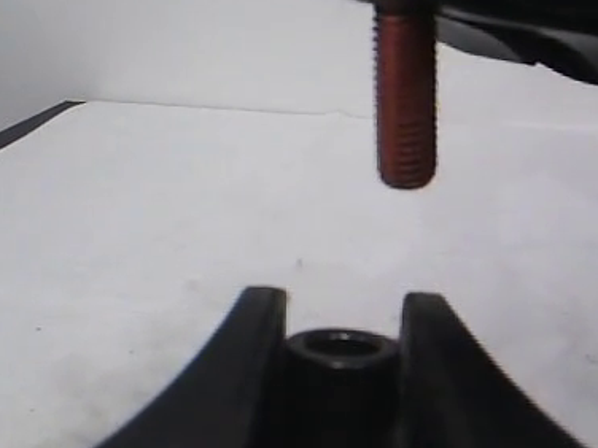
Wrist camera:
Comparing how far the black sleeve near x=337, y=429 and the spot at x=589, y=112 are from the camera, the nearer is the black sleeve near x=337, y=429.
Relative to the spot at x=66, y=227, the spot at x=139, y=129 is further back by 0.186 m.
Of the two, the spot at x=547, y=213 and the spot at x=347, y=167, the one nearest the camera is the spot at x=547, y=213.
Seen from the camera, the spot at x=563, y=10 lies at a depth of 0.118 m.
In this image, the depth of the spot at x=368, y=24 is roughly 0.708 m.
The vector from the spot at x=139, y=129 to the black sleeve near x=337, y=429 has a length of 0.685 m.
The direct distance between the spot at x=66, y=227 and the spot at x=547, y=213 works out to 0.344 m.
